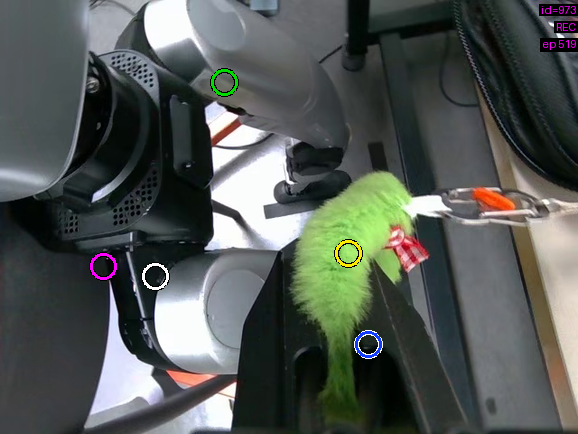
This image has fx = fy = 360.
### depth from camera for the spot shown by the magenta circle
26.9 centimeters

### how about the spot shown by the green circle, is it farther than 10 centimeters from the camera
Yep

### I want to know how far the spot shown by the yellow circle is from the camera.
7.4 centimeters

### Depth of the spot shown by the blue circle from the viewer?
6.3 centimeters

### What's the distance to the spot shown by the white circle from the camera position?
26.1 centimeters

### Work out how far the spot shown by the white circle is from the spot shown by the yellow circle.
21.9 centimeters

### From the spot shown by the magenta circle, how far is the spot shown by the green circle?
18.3 centimeters

